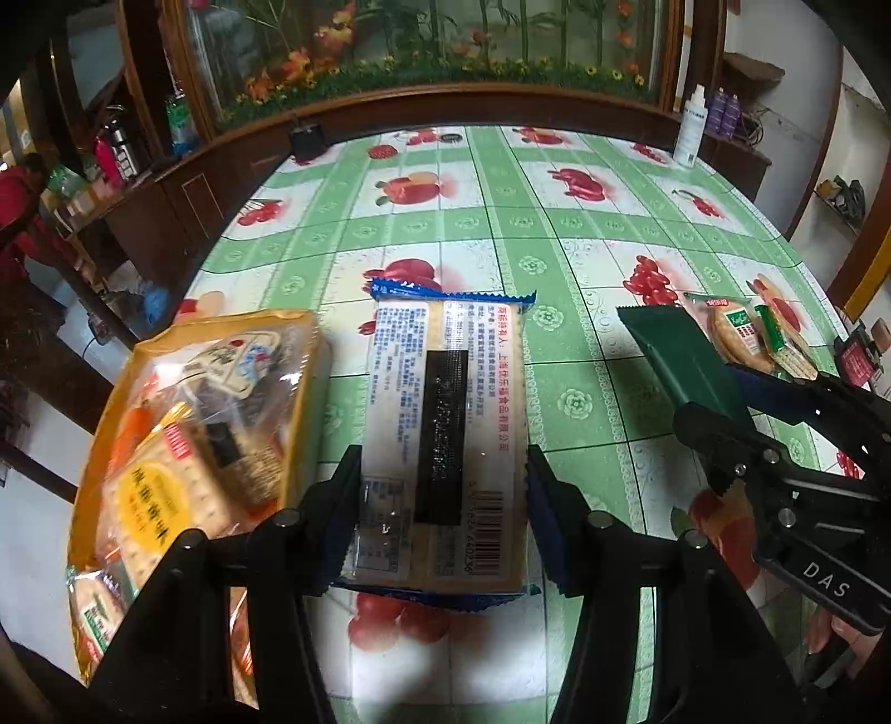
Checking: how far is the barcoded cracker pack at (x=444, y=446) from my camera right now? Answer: I'd estimate 0.106 metres.
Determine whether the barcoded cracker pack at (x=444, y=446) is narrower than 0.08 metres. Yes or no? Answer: yes
